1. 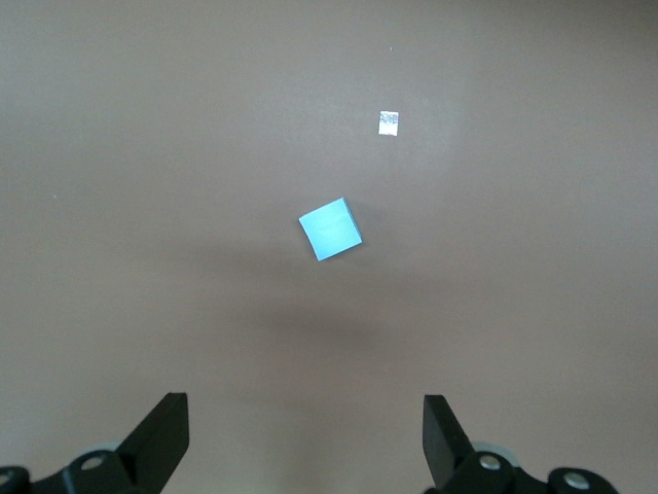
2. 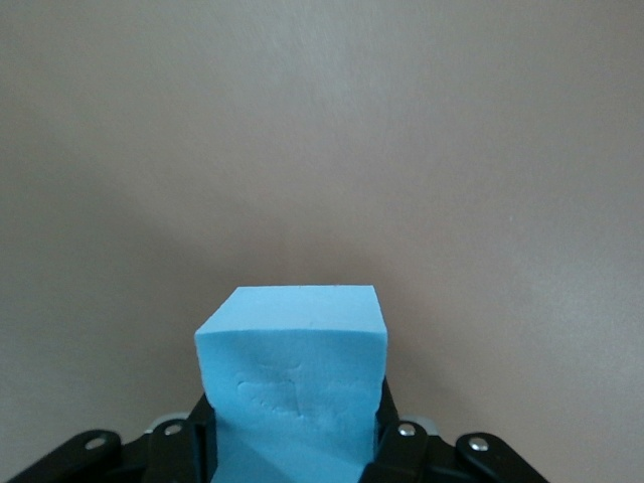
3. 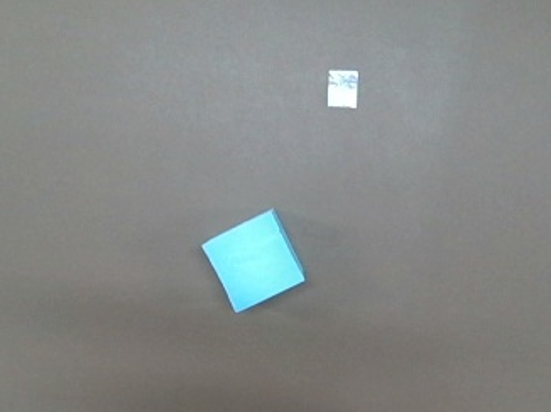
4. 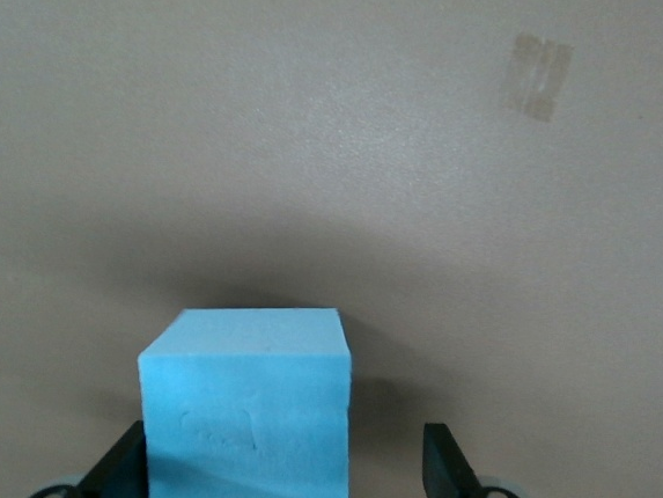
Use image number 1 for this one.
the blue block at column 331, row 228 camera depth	50.4 centimetres
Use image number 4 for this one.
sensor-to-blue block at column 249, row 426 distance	12.6 centimetres
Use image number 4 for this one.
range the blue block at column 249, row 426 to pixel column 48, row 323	11.2 centimetres
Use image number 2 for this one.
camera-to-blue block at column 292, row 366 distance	12.6 centimetres
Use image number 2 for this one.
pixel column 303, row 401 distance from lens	12.9 centimetres
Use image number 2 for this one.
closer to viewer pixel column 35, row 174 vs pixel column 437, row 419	Pixel column 35, row 174
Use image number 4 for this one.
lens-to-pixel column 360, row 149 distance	17.7 centimetres
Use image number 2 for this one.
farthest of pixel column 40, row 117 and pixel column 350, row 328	Pixel column 40, row 117
